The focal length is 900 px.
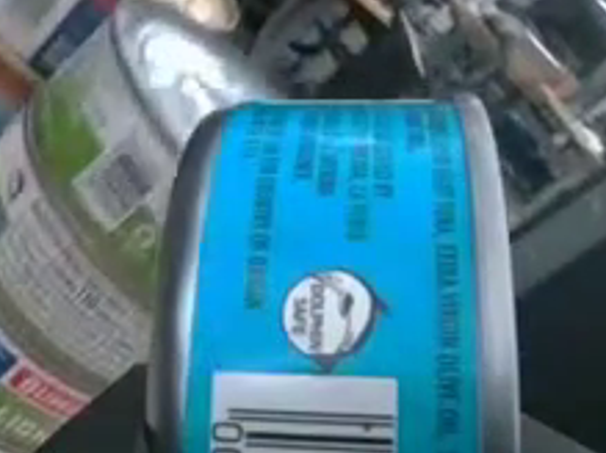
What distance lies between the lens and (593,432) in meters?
1.121

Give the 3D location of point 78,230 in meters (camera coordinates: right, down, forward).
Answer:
(-0.051, 0.001, 0.199)

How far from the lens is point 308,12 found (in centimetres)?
359.5

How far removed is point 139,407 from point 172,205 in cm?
2.1

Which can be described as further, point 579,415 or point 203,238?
point 579,415

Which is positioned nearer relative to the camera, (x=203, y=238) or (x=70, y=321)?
(x=203, y=238)

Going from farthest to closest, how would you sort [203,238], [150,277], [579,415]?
[579,415] > [150,277] > [203,238]

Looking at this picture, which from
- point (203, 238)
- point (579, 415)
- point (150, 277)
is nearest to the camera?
point (203, 238)

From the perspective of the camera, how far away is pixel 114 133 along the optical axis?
0.636 ft

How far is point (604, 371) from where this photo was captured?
1.133 meters

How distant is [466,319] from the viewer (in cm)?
8.4

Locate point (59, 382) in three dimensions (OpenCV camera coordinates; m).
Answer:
(-0.061, 0.039, 0.217)

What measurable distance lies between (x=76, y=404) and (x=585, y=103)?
4.492 meters

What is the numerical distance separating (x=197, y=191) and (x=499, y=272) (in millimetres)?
31

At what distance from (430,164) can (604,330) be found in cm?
112.2

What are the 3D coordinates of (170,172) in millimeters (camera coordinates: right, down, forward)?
(-29, -12, 192)

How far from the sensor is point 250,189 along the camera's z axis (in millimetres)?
91

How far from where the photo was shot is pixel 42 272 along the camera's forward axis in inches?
8.06

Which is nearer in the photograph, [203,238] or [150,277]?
[203,238]

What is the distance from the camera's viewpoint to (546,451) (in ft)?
0.282

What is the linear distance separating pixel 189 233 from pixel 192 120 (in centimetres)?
11.3

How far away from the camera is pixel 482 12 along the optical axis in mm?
3603

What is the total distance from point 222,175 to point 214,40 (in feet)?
0.460
